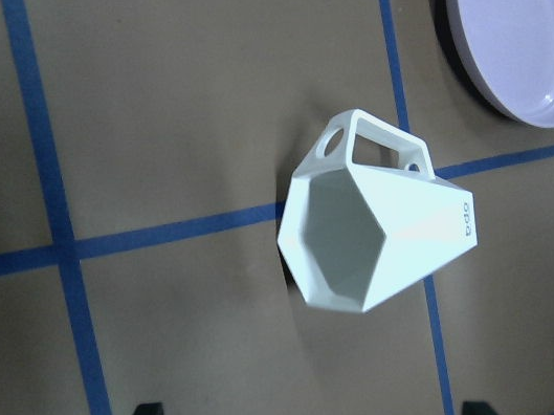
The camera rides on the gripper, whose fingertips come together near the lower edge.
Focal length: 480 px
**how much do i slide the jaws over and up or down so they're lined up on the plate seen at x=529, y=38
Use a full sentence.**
In the plane at right angles to the fingers, the tool must move to align with the plate seen at x=529, y=38 by 8.2 inches to the right and 7.9 inches up.

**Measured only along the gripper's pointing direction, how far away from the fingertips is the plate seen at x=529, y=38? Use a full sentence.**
Only counting the approach direction, the plate seen at x=529, y=38 is forward of the fingertip plane by 11.2 inches.

